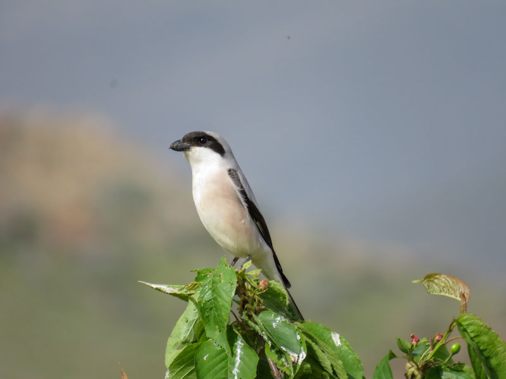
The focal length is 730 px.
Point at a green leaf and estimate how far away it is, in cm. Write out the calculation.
Location: (215, 300)
Opposite edges: (218, 345), (223, 256)
Size in pixels = sqrt((223 - 218)**2 + (345 - 256)**2) = 89 px
True size ~ 7.8 cm
Distance = focal length * true size / size in pixels = 730 * 7.8 / 89 = 64.0 cm
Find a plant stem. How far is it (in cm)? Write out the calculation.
Location: (442, 340)
Opposite edges: (427, 360), (456, 321)
Size in pixels = sqrt((456 - 427)**2 + (360 - 321)**2) = 49 px
True size ~ 4.3 cm
Distance = focal length * true size / size in pixels = 730 * 4.3 / 49 = 64.1 cm
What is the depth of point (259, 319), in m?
0.654
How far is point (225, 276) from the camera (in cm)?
65.1
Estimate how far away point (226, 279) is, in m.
0.648
